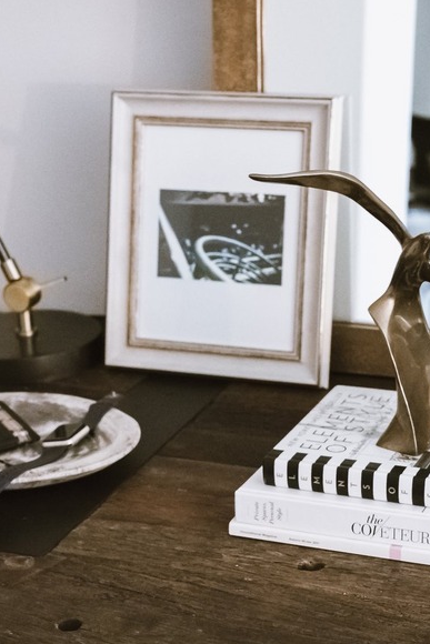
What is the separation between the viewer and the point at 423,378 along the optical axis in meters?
1.02

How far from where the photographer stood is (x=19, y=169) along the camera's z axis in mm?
1600

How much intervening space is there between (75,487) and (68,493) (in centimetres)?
1

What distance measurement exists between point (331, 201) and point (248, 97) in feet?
0.48

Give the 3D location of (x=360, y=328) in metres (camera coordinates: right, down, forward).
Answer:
(0.17, 0.01, 1.40)

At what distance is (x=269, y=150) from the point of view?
1.36m

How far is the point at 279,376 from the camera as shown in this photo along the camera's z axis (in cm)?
136

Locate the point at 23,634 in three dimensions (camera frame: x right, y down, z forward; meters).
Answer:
(-0.13, 0.22, 0.85)

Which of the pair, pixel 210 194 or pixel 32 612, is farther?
pixel 210 194

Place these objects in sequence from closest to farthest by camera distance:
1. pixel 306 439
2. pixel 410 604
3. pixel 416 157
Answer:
pixel 410 604
pixel 306 439
pixel 416 157

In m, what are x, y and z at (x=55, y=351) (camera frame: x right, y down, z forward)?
(-0.18, 0.03, 1.40)

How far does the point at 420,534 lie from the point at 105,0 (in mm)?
841

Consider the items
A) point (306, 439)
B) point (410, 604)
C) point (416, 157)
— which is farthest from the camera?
point (416, 157)

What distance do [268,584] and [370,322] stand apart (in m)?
0.54

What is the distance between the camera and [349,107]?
1.36 metres

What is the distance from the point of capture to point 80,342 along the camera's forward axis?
4.69 ft

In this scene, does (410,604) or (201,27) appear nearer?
(410,604)

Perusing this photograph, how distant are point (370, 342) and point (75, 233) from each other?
43cm

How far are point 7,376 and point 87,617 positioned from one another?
53cm

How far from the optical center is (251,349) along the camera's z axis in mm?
1373

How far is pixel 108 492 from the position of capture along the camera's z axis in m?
1.10

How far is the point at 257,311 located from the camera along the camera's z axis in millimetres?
1371

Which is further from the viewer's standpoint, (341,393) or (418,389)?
(341,393)
